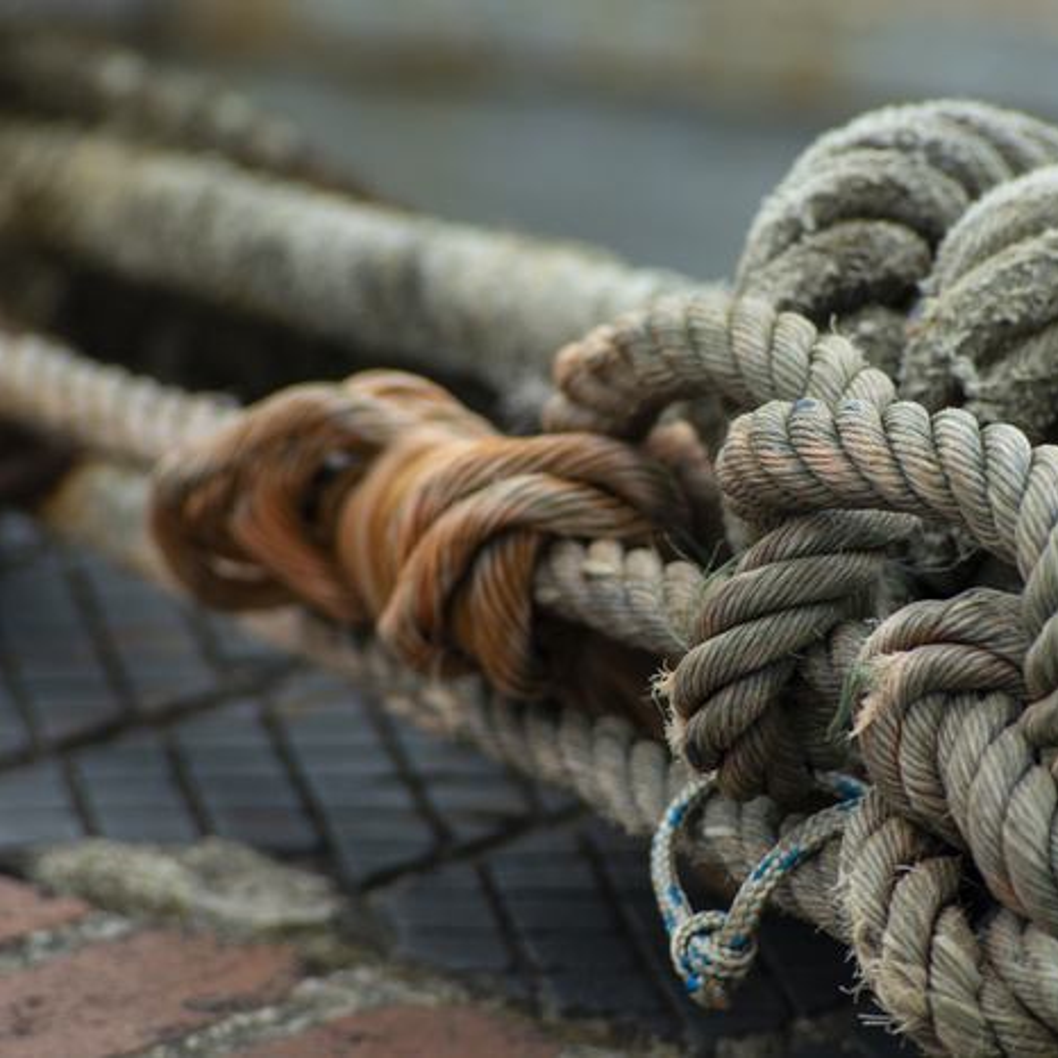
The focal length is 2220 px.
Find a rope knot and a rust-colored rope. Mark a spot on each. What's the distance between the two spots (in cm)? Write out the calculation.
Rope knot: at (734, 931), depth ≈ 86.4 cm
Rust-colored rope: at (409, 527), depth ≈ 97.3 cm
Offset in the image plane ≈ 21.2 cm
Depth offset = 97.3 - 86.4 = 10.9 cm
Distance = sqrt(offset in the image plane^2 + depth offset^2) = sqrt(21.2^2 + 10.9^2) = 23.8 cm
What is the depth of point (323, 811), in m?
1.138
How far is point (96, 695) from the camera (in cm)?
123.8
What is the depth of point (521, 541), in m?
0.948
